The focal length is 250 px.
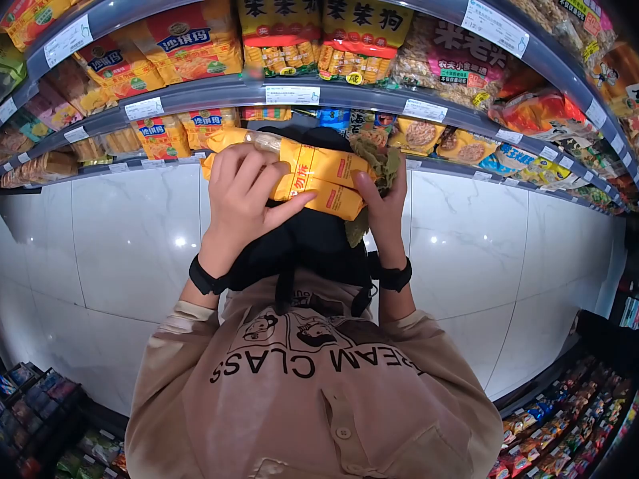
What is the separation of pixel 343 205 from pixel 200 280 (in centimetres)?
20.1

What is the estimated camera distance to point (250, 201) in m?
0.22

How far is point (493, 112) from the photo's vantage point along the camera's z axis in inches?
14.52

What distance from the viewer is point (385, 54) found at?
286 mm

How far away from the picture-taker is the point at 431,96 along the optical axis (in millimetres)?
374

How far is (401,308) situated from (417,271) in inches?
26.43

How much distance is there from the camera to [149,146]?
52.7 centimetres

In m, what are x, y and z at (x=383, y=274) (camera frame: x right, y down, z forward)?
(0.091, 0.049, 0.339)

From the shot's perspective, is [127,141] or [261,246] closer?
[261,246]

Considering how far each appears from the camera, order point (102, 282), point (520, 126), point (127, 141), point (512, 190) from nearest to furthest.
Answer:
1. point (520, 126)
2. point (127, 141)
3. point (102, 282)
4. point (512, 190)

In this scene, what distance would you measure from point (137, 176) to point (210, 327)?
831 mm

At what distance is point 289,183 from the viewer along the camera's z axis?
26.2cm

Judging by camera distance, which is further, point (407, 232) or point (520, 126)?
point (407, 232)

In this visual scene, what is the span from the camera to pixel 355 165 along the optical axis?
10.13 inches

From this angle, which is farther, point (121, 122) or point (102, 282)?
point (102, 282)

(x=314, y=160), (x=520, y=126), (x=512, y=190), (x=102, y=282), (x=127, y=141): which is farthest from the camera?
(x=512, y=190)

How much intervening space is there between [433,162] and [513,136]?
0.32 m

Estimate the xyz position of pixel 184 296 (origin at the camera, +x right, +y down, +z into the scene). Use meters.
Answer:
(-0.190, 0.082, 0.303)

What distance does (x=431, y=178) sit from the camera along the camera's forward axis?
0.89 m

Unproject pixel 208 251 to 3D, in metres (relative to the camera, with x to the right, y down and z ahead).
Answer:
(-0.135, 0.015, 0.278)

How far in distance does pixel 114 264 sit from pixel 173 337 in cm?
87.0

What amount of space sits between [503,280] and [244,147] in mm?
1364

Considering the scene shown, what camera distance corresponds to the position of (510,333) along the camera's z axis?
1140mm
